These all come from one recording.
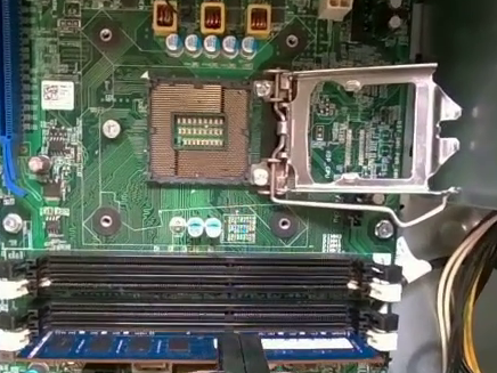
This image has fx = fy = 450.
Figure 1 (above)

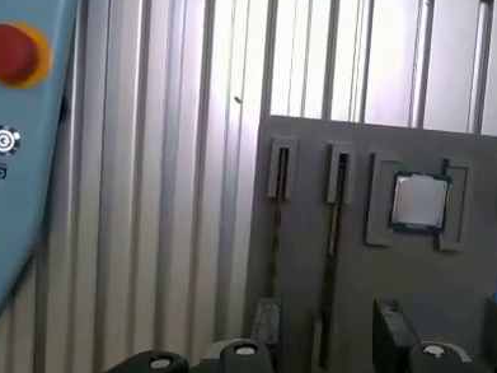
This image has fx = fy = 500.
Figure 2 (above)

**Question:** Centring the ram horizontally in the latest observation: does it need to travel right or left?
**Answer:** left

